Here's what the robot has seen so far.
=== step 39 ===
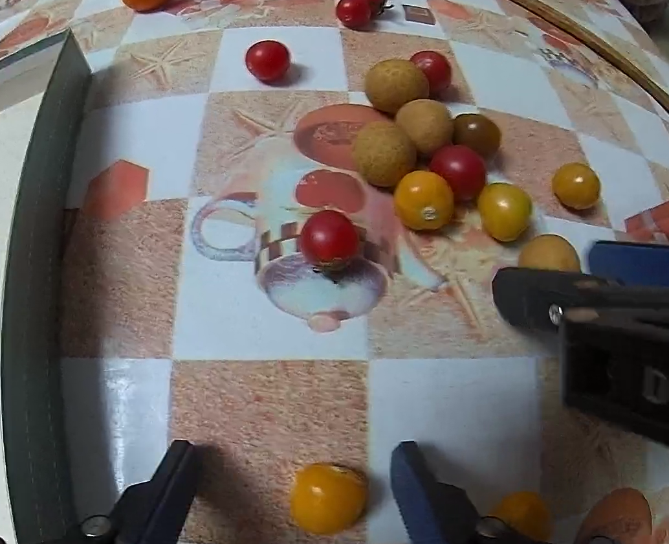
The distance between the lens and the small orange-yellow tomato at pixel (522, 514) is 9.8 centimeters.
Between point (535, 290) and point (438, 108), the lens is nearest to point (535, 290).
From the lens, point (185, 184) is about 15.1 centimeters away.
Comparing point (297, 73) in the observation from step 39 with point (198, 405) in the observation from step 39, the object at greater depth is point (297, 73) in the observation from step 39.
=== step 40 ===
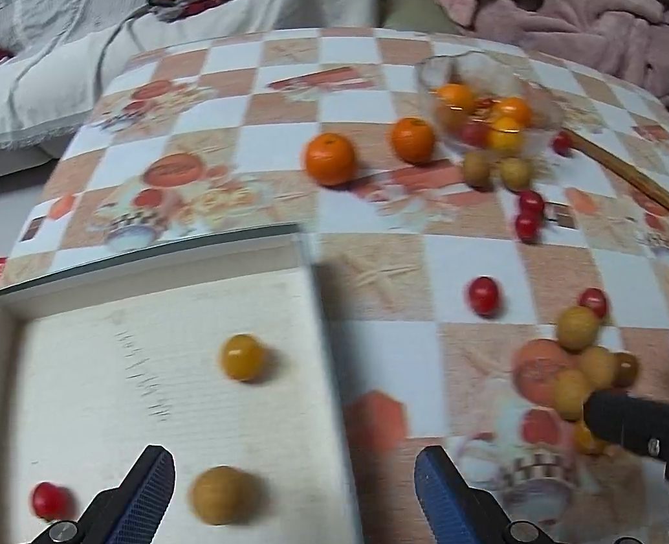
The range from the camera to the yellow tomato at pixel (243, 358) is 18.0 centimeters.
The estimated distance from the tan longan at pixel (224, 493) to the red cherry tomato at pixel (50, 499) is 9.6 centimeters.
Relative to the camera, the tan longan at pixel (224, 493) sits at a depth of 13.9 centimeters.
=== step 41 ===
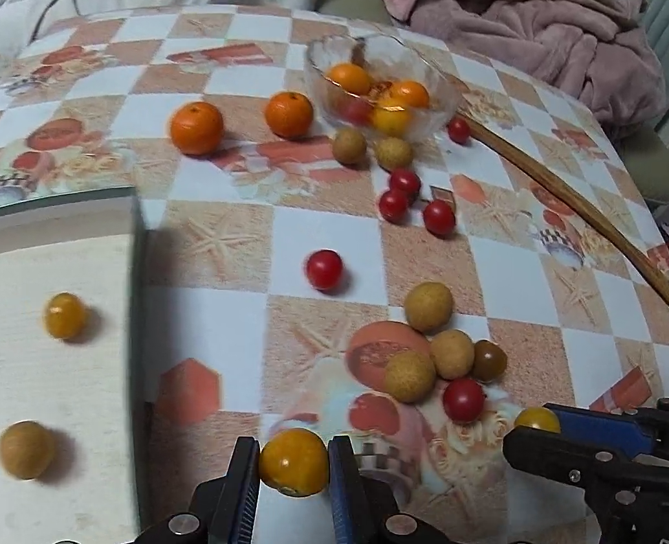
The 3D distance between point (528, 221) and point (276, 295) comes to 21.6 centimeters.
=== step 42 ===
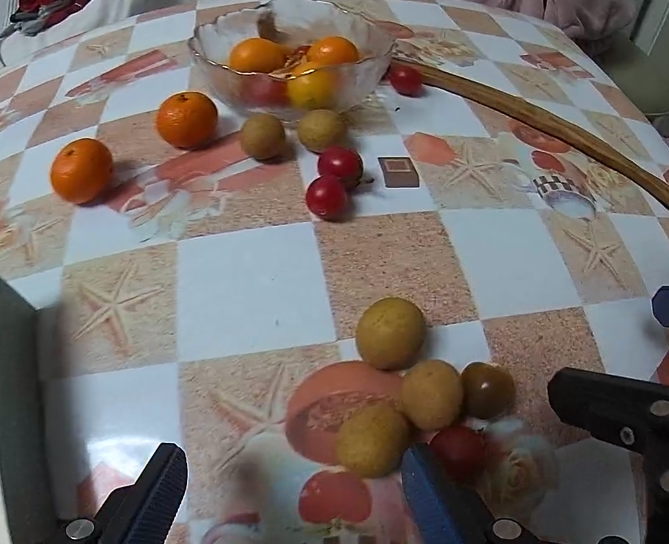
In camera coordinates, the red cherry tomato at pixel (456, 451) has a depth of 12.2 centimeters.
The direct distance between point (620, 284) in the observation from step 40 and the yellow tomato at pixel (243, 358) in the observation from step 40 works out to 25.9 centimeters.
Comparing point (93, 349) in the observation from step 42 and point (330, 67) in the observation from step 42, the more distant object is point (330, 67) in the observation from step 42.
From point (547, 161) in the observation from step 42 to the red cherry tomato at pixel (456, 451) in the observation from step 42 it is 21.2 centimeters.
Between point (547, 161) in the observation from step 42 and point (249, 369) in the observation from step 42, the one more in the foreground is point (249, 369) in the observation from step 42.
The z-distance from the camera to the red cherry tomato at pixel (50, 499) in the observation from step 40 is 13.5 centimeters.
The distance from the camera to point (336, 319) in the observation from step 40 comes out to 21.6 centimeters.
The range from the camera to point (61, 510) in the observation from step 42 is 11.0 centimeters.
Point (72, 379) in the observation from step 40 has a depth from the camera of 18.8 centimeters.
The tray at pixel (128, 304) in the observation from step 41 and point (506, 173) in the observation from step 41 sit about 31.5 centimeters from each other.
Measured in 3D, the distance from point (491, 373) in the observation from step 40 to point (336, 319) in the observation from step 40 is 9.0 centimeters.
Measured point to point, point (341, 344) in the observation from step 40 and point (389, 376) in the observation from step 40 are 3.1 centimeters apart.
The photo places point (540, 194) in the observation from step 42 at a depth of 22.1 centimeters.
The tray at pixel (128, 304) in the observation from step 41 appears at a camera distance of 15.8 centimeters.
